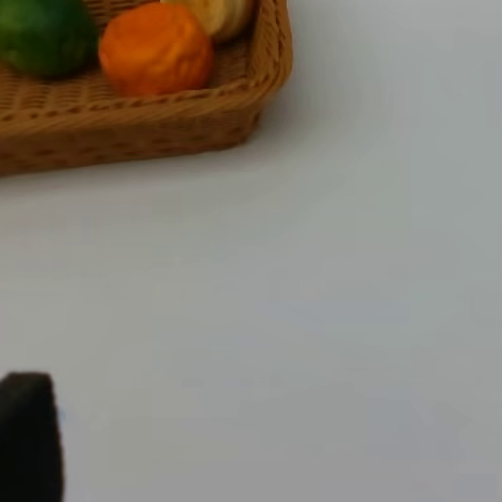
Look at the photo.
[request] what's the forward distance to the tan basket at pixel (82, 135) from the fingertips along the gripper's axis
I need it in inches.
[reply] 15.1 inches more.
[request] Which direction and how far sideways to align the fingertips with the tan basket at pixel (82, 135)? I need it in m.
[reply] Probably 0.151 metres to the left.
